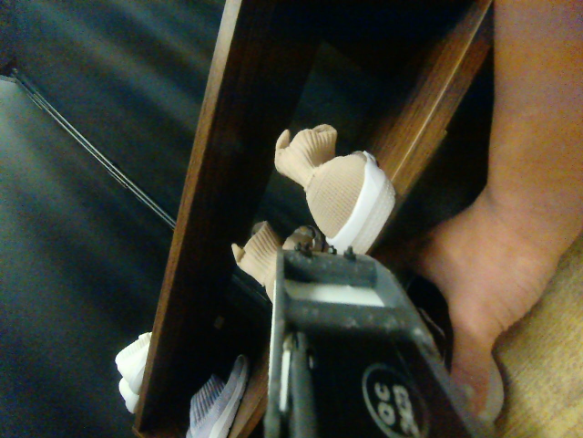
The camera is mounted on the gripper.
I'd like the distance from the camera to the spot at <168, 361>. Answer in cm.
32.0cm
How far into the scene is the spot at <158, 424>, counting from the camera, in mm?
356mm
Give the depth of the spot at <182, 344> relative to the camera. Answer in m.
0.331m
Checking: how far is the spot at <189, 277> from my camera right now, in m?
0.276m
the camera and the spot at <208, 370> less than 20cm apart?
Nope
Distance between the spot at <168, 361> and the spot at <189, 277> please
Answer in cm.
12.6cm
